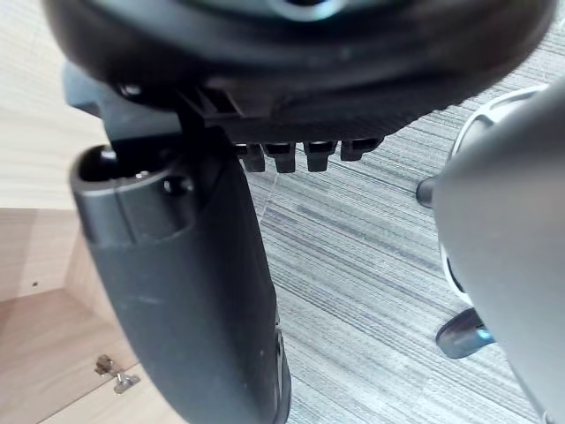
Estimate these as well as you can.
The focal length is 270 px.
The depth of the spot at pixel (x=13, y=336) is 53.9 cm.
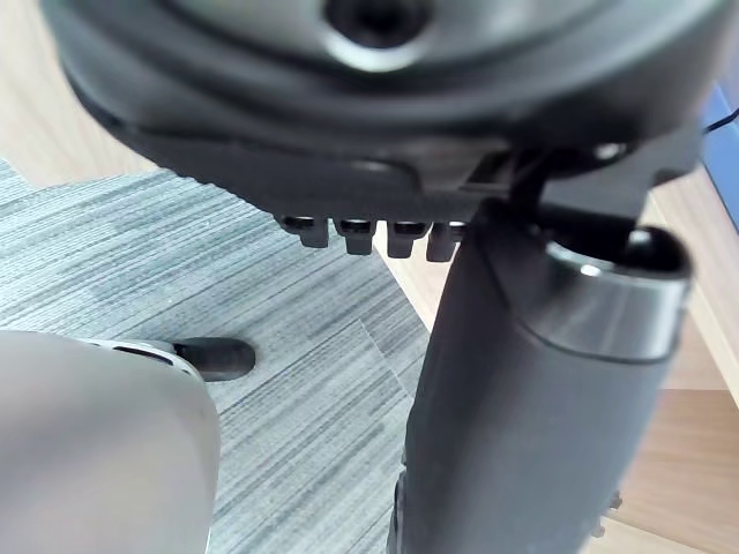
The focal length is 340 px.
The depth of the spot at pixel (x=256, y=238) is 59.9 cm.
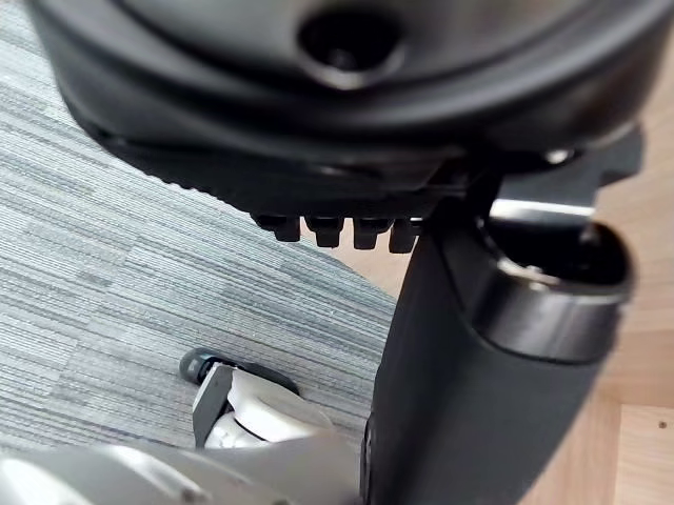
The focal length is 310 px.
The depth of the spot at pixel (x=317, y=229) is 12.7 cm.
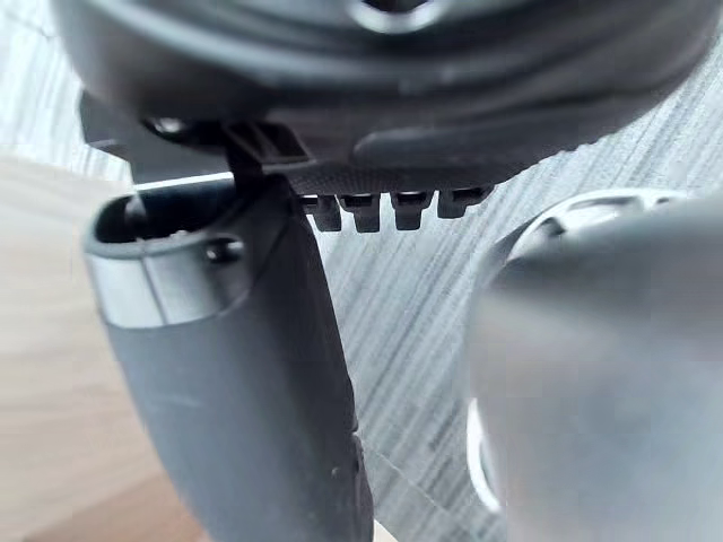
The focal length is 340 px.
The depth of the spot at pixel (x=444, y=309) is 61.8 cm.
